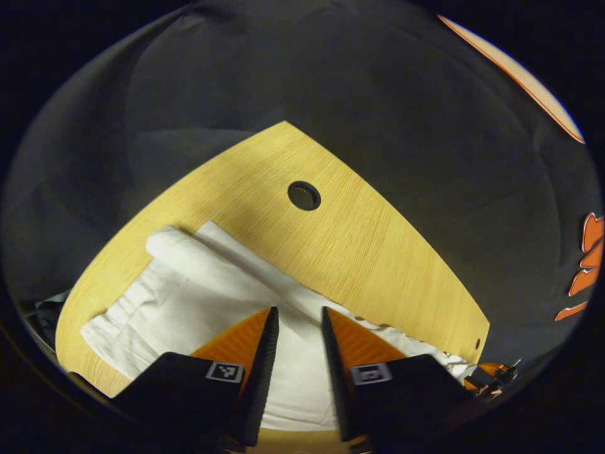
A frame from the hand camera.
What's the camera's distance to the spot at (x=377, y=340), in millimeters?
84 millimeters
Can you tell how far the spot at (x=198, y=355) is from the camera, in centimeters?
6.1 centimeters
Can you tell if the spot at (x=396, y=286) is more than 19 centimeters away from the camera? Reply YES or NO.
YES
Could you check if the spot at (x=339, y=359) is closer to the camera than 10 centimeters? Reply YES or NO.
YES
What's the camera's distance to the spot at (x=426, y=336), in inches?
10.5 inches
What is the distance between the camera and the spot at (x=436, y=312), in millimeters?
301 millimeters
